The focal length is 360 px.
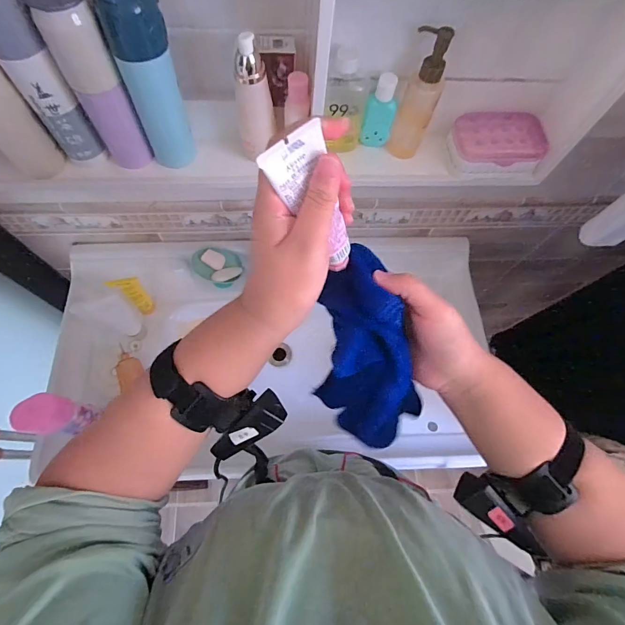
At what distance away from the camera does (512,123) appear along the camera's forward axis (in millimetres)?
494

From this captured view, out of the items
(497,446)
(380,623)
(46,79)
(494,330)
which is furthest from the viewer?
(494,330)

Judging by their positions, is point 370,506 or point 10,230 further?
point 10,230

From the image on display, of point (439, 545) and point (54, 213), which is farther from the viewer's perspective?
point (54, 213)

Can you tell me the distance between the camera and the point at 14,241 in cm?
71.3

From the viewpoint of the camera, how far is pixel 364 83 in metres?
0.443

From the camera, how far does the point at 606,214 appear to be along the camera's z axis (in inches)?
21.12

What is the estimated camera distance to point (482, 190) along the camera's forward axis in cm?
71.8

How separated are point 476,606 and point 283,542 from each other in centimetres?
13.2

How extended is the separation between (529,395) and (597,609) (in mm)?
151

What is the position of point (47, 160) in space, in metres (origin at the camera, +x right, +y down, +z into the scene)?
(-0.341, -0.196, 0.451)

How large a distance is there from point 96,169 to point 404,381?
0.492 m

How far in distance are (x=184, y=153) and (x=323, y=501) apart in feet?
1.548

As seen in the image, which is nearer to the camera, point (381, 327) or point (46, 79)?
point (381, 327)

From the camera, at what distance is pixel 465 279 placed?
2.707 ft

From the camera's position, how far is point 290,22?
0.407 meters

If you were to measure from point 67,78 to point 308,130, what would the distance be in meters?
0.329

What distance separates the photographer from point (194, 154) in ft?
1.677

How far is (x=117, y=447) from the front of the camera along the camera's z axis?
302mm

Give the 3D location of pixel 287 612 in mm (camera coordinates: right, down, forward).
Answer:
(-16, 187, 227)

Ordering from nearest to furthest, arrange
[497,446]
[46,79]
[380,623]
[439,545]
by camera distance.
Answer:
[380,623], [439,545], [497,446], [46,79]

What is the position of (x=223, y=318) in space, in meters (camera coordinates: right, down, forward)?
(-0.068, 0.005, 0.276)

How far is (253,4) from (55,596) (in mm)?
557
